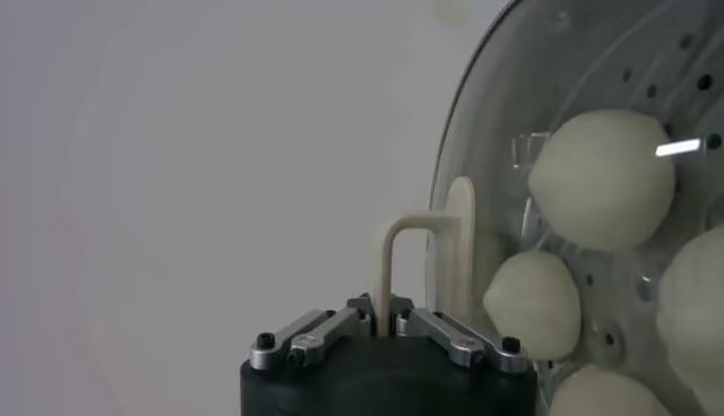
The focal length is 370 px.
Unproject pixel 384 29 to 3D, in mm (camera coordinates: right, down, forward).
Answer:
(28, -251, 518)

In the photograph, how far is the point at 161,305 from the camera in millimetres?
489

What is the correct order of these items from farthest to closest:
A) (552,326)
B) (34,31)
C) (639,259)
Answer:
1. (34,31)
2. (552,326)
3. (639,259)

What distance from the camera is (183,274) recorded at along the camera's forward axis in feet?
1.614

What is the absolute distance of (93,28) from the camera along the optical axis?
0.486m

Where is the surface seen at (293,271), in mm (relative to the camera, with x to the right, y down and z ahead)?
(-95, 84, 502)

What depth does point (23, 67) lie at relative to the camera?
1.565ft

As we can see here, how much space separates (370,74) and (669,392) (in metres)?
0.456

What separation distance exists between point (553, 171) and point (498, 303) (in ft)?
0.353

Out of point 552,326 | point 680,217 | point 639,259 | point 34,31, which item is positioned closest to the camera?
point 680,217

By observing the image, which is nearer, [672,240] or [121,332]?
[672,240]

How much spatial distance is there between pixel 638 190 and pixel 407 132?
363 mm

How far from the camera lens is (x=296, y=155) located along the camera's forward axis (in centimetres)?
50.7

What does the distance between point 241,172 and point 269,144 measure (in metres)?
0.054

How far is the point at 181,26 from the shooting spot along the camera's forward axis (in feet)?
1.630

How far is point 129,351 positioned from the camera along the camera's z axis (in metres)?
0.484

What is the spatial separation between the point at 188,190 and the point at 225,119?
0.108m

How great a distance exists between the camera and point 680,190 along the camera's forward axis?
180 mm

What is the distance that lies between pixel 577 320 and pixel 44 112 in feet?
2.086

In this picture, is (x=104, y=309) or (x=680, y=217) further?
(x=104, y=309)

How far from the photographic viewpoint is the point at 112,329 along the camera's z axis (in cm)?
48.3

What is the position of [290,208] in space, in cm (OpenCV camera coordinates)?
(-10.0, -0.1, 50.4)

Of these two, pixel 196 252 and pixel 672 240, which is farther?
pixel 196 252
